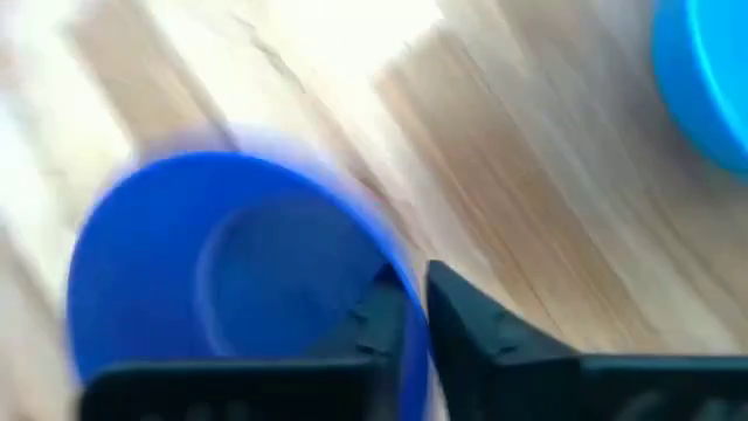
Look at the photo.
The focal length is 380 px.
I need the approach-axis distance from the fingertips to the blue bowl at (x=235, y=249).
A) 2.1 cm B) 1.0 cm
A)

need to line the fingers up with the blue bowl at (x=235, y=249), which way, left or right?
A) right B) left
B)

